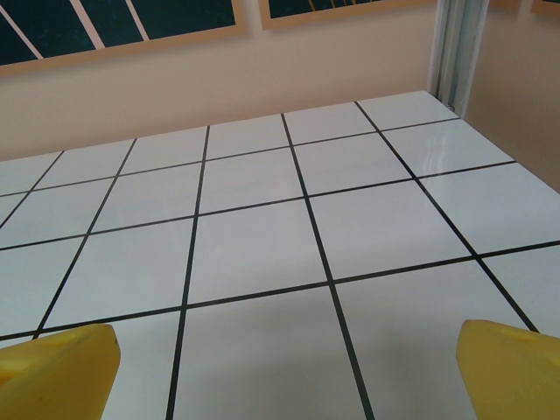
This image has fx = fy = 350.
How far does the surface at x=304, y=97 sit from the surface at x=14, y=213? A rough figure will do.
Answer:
37 cm.
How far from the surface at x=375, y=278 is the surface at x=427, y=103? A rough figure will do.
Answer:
30 cm.
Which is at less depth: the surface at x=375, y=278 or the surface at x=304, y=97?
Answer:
The surface at x=375, y=278.
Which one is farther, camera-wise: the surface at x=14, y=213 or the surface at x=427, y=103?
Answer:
The surface at x=427, y=103.
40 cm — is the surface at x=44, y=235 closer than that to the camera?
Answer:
Yes.
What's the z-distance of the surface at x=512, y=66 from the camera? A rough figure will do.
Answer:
37 cm.
